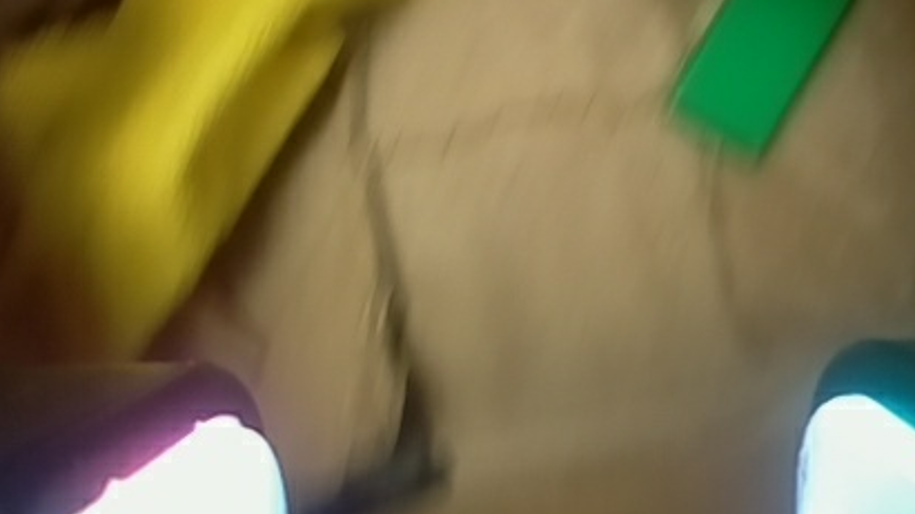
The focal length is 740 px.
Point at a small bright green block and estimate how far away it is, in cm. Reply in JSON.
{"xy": [751, 65], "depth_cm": 21.0}
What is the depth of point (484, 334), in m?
0.226
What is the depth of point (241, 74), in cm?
19.0
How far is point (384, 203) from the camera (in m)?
0.229
